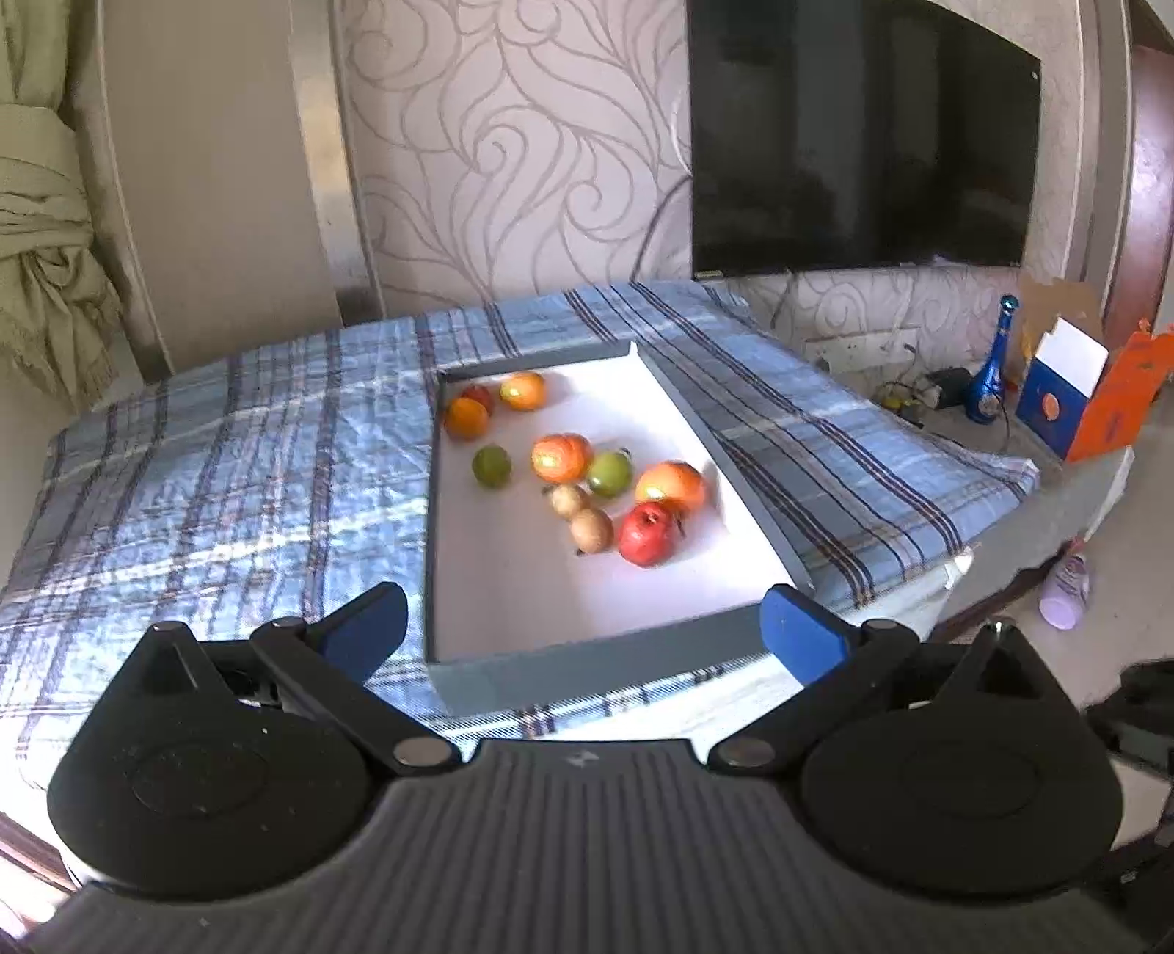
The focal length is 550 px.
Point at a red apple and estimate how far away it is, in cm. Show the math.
Position in the image: (646, 533)
Opposite edges: (639, 566), (658, 503)
Size in pixels = √((658 − 639)² + (566 − 503)²) = 66 px
True size ≈ 3.5 cm
Distance from the camera = focal length × true size / size in pixels = 550 × 3.5 / 66 = 29.2 cm
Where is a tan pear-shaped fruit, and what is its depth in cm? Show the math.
Position in the image: (591, 529)
Opposite edges: (587, 508), (596, 553)
Size in pixels = √((596 − 587)² + (553 − 508)²) = 46 px
True size ≈ 2.6 cm
Distance from the camera = focal length × true size / size in pixels = 550 × 2.6 / 46 = 31.1 cm
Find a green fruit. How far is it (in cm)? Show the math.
Position in the image: (489, 466)
Opposite edges: (484, 446), (501, 488)
Size in pixels = √((501 − 484)² + (488 − 446)²) = 45 px
True size ≈ 3.1 cm
Distance from the camera = focal length × true size / size in pixels = 550 × 3.1 / 45 = 37.9 cm
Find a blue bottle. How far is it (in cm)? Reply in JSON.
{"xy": [990, 366], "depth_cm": 99.7}
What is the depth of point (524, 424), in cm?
43.7
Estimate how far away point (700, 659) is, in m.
0.236
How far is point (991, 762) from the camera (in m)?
0.046
